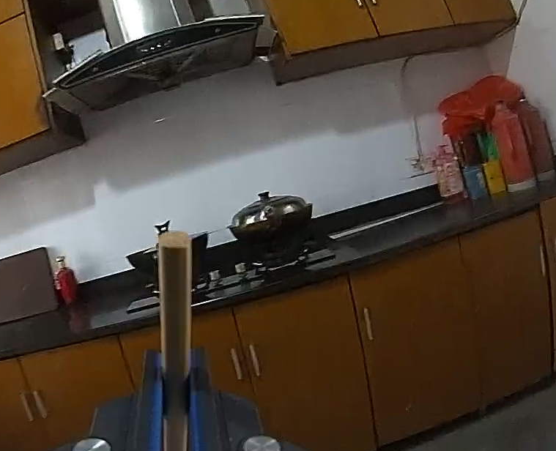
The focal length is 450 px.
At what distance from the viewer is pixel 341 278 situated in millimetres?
1415

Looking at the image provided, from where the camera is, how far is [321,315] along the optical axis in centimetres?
141.1

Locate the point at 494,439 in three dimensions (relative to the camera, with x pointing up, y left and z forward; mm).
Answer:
(-740, -837, 1378)

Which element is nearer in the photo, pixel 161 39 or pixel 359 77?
pixel 161 39

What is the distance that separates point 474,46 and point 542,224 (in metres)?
1.032

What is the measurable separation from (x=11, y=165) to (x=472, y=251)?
1903 mm

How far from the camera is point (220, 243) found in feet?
6.309

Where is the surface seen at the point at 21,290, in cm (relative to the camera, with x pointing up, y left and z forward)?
(-28.9, 114.6, 178.0)

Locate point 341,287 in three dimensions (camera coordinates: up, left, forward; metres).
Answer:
(-0.192, -0.206, 1.416)

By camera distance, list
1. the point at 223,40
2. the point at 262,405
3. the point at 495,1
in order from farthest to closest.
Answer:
the point at 495,1 → the point at 223,40 → the point at 262,405

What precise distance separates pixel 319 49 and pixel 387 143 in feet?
1.938

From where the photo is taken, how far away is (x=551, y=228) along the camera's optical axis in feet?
4.867

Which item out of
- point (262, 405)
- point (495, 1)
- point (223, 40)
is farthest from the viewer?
point (495, 1)

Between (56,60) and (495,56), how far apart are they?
2.076 meters

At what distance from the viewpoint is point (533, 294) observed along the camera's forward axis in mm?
1490

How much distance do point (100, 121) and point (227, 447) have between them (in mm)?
2011

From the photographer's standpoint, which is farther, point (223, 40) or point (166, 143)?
point (166, 143)

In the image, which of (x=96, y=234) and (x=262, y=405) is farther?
(x=96, y=234)

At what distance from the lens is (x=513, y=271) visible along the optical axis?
147.7 cm

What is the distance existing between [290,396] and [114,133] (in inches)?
52.09

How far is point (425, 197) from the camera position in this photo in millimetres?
2002

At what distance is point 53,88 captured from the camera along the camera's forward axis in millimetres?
1427

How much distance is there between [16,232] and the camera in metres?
1.836
